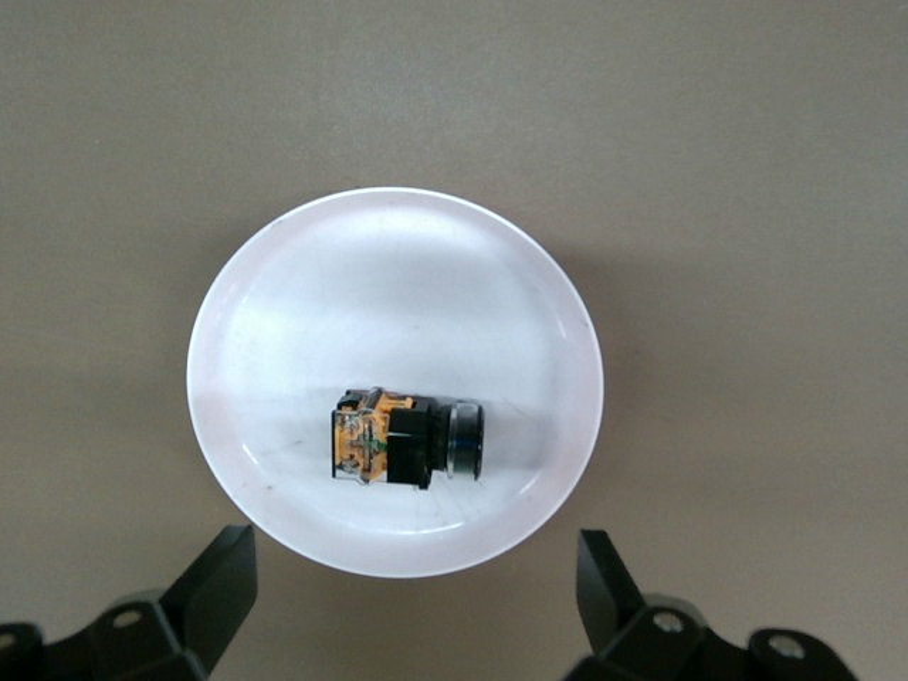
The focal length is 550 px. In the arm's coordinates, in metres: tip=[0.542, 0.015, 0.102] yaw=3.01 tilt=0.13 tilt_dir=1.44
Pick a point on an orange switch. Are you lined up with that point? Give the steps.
Orange switch: pixel (406, 437)
Spot straight below the gripper: (430, 436)
Offset right in the image ≈ -0.010 m
Offset up in the image ≈ 0.000 m
Image right, in the arm's axes = (cos(yaw), sin(yaw)) = (cos(3.01), sin(3.01)) = (-0.991, 0.131)
Image up, in the arm's axes = (-sin(yaw), cos(yaw)) = (-0.131, -0.991)
Move = offset right × image right + offset up × image up = -0.010 × (-0.991, 0.131) + 0.000 × (-0.131, -0.991) = (0.010, -0.001) m
Goal = tip + move = (0.542, 0.015) + (0.010, -0.001) = (0.552, 0.014) m
Length of the move = √(0.010² + (-0.001)²) = 0.010 m
Lined up (within 0.02 m)? 0.010 < 0.02, so yes
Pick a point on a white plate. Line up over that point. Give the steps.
White plate: pixel (399, 256)
Spot straight below the gripper: (430, 436)
Offset right in the image ≈ -0.013 m
Offset up in the image ≈ 0.076 m
Image right, in the arm's axes = (cos(yaw), sin(yaw)) = (cos(3.01), sin(3.01)) = (-0.991, 0.131)
Image up, in the arm's axes = (-sin(yaw), cos(yaw)) = (-0.131, -0.991)
Move = offset right × image right + offset up × image up = -0.013 × (-0.991, 0.131) + 0.076 × (-0.131, -0.991) = (0.003, -0.077) m
Goal = tip + move = (0.542, 0.015) + (0.003, -0.077) = (0.545, -0.062) m
Length of the move = √(0.003² + (-0.077)²) = 0.077 m
Already lined up (within 0.02 m)? 0.077 ≥ 0.02, so no
